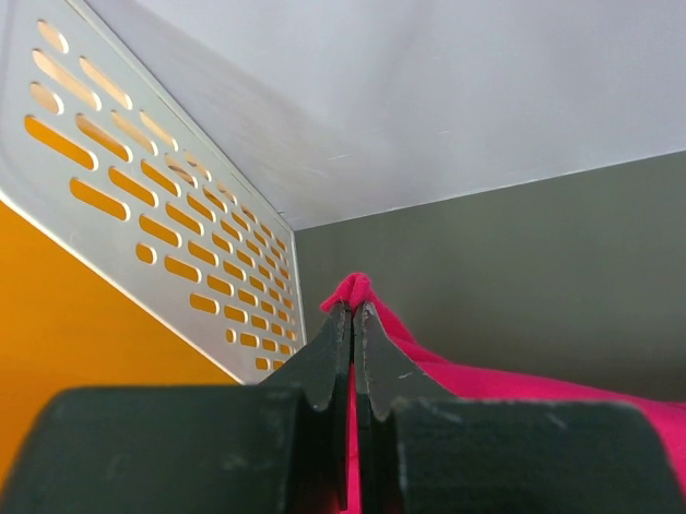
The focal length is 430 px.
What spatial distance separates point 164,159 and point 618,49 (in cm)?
23.2

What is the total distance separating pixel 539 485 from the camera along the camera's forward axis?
2.9 centimetres

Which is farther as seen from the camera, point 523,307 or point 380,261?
point 380,261

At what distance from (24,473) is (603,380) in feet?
1.134

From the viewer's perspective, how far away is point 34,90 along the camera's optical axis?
0.128 metres

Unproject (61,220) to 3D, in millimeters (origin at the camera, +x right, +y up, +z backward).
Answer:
(-84, 11, -127)

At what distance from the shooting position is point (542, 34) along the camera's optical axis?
0.653ft

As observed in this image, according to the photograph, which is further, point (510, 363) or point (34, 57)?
point (510, 363)

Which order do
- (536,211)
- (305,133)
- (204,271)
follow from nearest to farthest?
(204,271) → (305,133) → (536,211)

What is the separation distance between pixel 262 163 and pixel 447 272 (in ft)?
0.550

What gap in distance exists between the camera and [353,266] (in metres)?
0.360

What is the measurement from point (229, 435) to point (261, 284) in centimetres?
24.9

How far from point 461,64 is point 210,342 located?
0.183m

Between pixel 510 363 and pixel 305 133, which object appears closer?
pixel 305 133

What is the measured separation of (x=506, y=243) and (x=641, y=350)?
12.1cm

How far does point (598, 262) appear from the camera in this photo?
0.320 meters

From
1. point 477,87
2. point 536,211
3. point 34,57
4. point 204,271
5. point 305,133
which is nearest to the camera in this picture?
point 34,57

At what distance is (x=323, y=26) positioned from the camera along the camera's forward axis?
180 millimetres

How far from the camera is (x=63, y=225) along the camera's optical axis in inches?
5.04

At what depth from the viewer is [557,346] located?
31.0 cm

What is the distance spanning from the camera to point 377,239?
0.362 m

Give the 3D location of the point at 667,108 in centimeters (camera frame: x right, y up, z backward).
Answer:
(21.3, 9.7, -27.2)

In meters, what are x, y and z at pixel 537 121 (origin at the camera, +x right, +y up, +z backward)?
(0.125, 0.086, -0.269)
